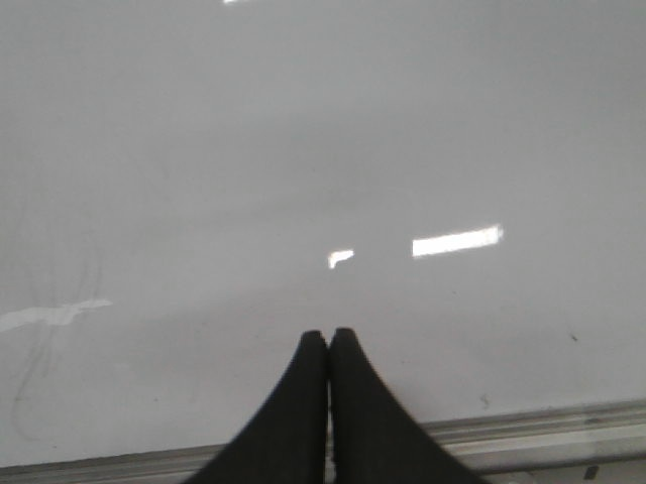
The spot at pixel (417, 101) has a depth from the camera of 0.19 m.
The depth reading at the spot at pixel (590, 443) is 0.18 m.
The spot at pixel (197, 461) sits 0.20 m from the camera.
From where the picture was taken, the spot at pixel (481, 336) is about 0.19 m away.
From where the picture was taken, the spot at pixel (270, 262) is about 0.19 m away.
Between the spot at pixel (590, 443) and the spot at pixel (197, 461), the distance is 0.15 m.
